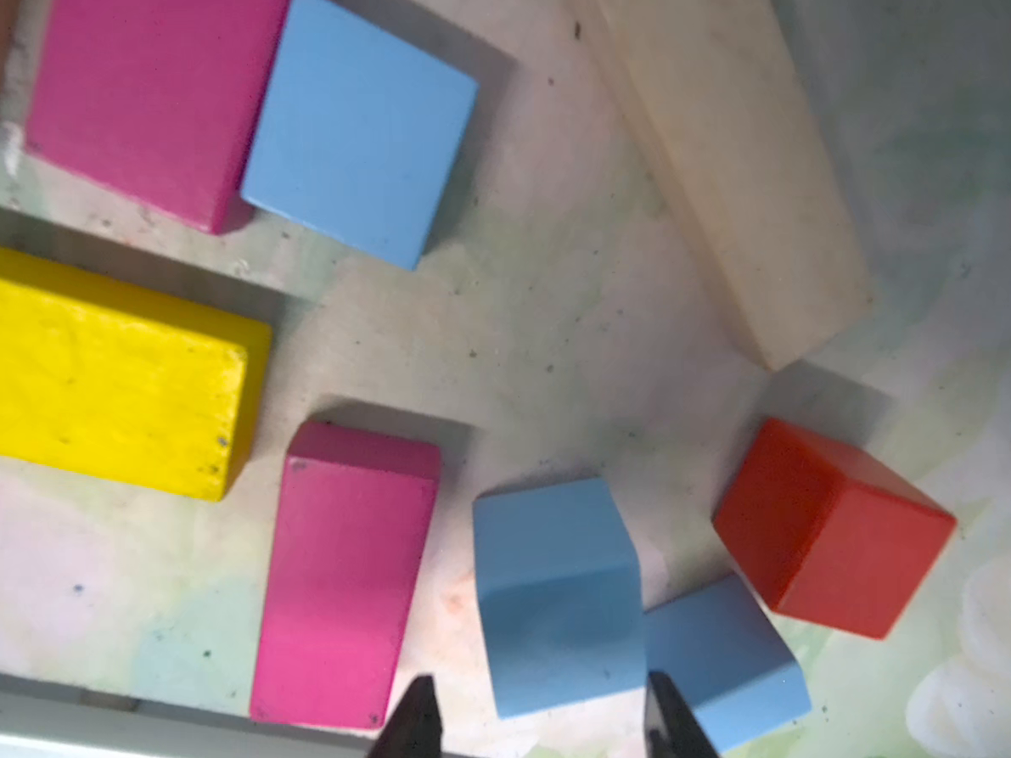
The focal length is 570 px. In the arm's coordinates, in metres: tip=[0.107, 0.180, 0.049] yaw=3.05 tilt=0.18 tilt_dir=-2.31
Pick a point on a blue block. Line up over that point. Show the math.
Blue block: at (364, 113)
Going straight down, the gripper lands at: (525, 645)
Offset right in the image ≈ -0.024 m
Offset up in the image ≈ 0.085 m
Image right, in the arm's axes = (cos(yaw), sin(yaw)) = (cos(3.05), sin(3.05)) = (-0.996, 0.091)
Image up, in the arm's axes = (-sin(yaw), cos(yaw)) = (-0.091, -0.996)
Move = offset right × image right + offset up × image up = -0.024 × (-0.996, 0.091) + 0.085 × (-0.091, -0.996) = (0.016, -0.087) m
Goal = tip + move = (0.107, 0.180) + (0.016, -0.087) = (0.123, 0.093) m
Distance to move = √(0.016² + (-0.087)²) = 0.088 m
Lined up already (within 0.02 m)? 0.088 ≥ 0.02, so no
